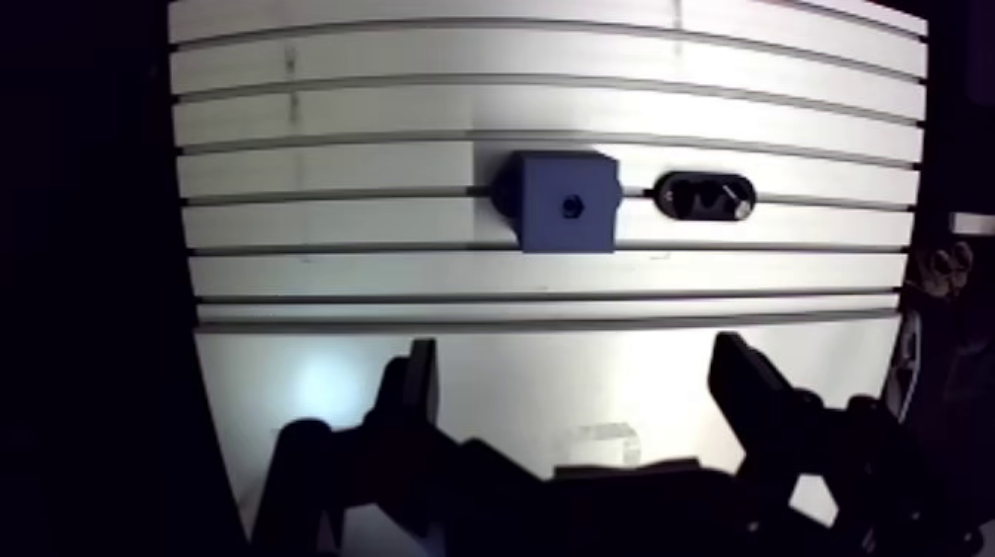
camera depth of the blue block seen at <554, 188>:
429 millimeters
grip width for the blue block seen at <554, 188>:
79 millimeters
